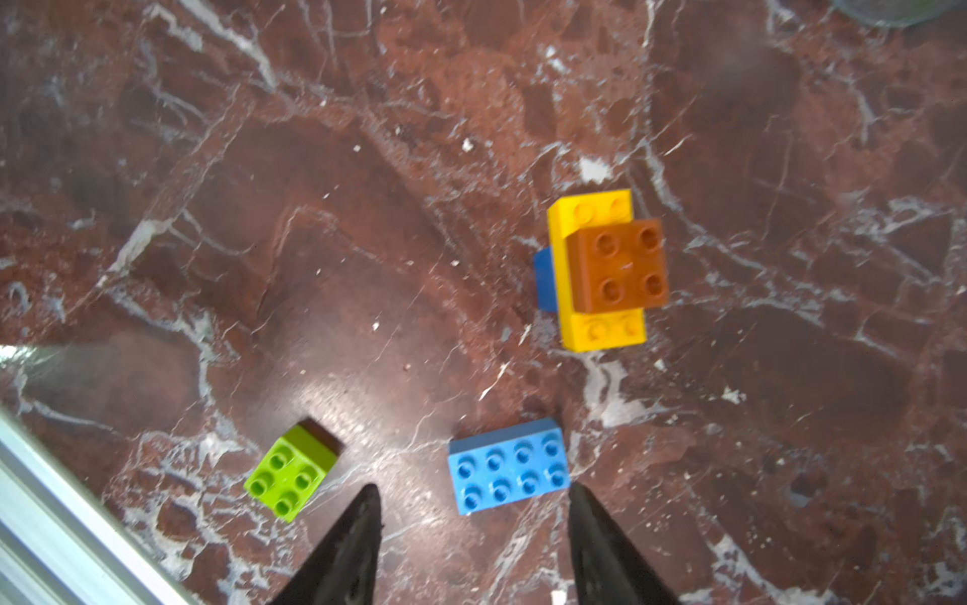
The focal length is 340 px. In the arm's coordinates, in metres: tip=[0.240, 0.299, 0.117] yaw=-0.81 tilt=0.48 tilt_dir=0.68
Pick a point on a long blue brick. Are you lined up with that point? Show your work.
Long blue brick: pixel (508, 465)
Spot straight below the gripper: (467, 397)
Offset right in the image ~ 0.023 m
Offset up in the image ~ -0.030 m
Image right, in the arm's axes = (cos(yaw), sin(yaw)) = (cos(-0.81), sin(-0.81)) = (0.689, -0.724)
Image up, in the arm's axes = (-sin(yaw), cos(yaw)) = (0.724, 0.689)
Move = offset right * image right + offset up * image up = 0.023 * (0.689, -0.724) + (-0.030) * (0.724, 0.689) = (-0.006, -0.037) m
Goal = tip + move = (0.240, 0.299) + (-0.006, -0.037) = (0.234, 0.262) m
Length of the move = sqrt((-0.006)**2 + (-0.037)**2) = 0.037 m
Lined up (within 0.02 m)? 0.037 >= 0.02, so no
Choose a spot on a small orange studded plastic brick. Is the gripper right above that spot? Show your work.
Small orange studded plastic brick: pixel (616, 255)
Spot straight below the gripper: (467, 397)
Offset right in the image ~ 0.054 m
Offset up in the image ~ 0.069 m
Image right, in the arm's axes = (cos(yaw), sin(yaw)) = (cos(-0.81), sin(-0.81)) = (0.689, -0.724)
Image up, in the arm's axes = (-sin(yaw), cos(yaw)) = (0.724, 0.689)
Move = offset right * image right + offset up * image up = 0.054 * (0.689, -0.724) + 0.069 * (0.724, 0.689) = (0.087, 0.008) m
Goal = tip + move = (0.240, 0.299) + (0.087, 0.008) = (0.327, 0.307) m
Length of the move = sqrt(0.087**2 + 0.008**2) = 0.087 m
Lined up (within 0.02 m)? 0.087 >= 0.02, so no
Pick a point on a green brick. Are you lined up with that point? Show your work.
Green brick: pixel (287, 477)
Spot straight below the gripper: (467, 397)
Offset right in the image ~ -0.096 m
Offset up in the image ~ -0.034 m
Image right, in the arm's axes = (cos(yaw), sin(yaw)) = (cos(-0.81), sin(-0.81)) = (0.689, -0.724)
Image up, in the arm's axes = (-sin(yaw), cos(yaw)) = (0.724, 0.689)
Move = offset right * image right + offset up * image up = -0.096 * (0.689, -0.724) + (-0.034) * (0.724, 0.689) = (-0.091, 0.046) m
Goal = tip + move = (0.240, 0.299) + (-0.091, 0.046) = (0.149, 0.345) m
Length of the move = sqrt((-0.091)**2 + 0.046**2) = 0.102 m
Lined up (within 0.02 m)? 0.102 >= 0.02, so no
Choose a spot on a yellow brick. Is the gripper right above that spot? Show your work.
Yellow brick: pixel (589, 330)
Spot straight below the gripper: (467, 397)
Offset right in the image ~ 0.051 m
Offset up in the image ~ 0.041 m
Image right, in the arm's axes = (cos(yaw), sin(yaw)) = (cos(-0.81), sin(-0.81)) = (0.689, -0.724)
Image up, in the arm's axes = (-sin(yaw), cos(yaw)) = (0.724, 0.689)
Move = offset right * image right + offset up * image up = 0.051 * (0.689, -0.724) + 0.041 * (0.724, 0.689) = (0.065, -0.009) m
Goal = tip + move = (0.240, 0.299) + (0.065, -0.009) = (0.305, 0.290) m
Length of the move = sqrt(0.065**2 + (-0.009)**2) = 0.066 m
Lined up (within 0.02 m)? 0.066 >= 0.02, so no
